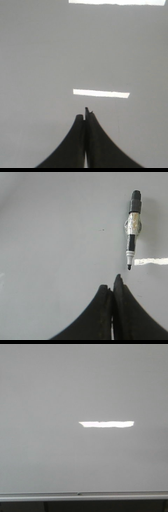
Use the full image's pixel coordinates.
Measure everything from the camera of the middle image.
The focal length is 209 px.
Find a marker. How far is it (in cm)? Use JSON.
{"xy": [133, 229], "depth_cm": 34.4}
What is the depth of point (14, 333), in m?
0.355
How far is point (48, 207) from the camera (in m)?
0.376
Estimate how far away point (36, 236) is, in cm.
37.1
